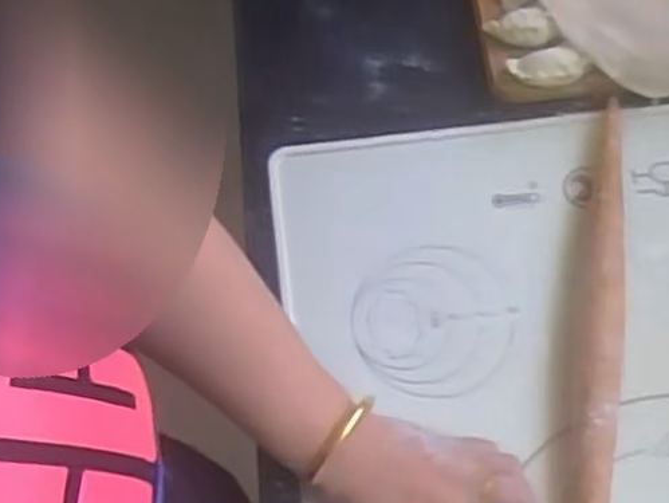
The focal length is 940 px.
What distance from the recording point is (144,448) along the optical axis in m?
0.290

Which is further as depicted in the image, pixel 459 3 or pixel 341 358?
pixel 459 3

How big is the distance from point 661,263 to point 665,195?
0.051 m

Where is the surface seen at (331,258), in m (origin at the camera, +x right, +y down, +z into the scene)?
(-0.002, 0.004, 0.615)

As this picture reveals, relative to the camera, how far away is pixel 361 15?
69.9cm

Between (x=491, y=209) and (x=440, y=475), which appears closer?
(x=440, y=475)

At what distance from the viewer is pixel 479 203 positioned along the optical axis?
2.045ft

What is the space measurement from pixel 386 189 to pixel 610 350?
186 millimetres

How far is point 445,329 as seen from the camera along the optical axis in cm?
58.6

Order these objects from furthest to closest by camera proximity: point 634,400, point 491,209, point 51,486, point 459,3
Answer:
point 459,3 > point 491,209 > point 634,400 > point 51,486

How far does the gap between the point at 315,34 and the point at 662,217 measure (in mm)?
284

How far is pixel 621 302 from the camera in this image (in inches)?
21.91

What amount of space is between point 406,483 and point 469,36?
32.3 centimetres

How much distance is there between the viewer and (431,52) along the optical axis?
2.208ft

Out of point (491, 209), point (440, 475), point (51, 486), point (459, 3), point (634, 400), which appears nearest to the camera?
point (51, 486)

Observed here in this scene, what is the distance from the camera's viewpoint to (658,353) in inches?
22.48

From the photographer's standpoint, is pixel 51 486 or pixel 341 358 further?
pixel 341 358

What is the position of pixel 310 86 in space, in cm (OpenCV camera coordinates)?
(-1.7, -11.9, 69.0)

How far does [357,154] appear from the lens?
25.71 inches

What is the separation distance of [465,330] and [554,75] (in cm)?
18.4

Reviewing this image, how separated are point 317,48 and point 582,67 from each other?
0.638 feet

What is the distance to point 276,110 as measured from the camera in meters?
0.682

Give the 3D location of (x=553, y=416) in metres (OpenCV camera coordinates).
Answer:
(0.130, 0.098, 0.551)
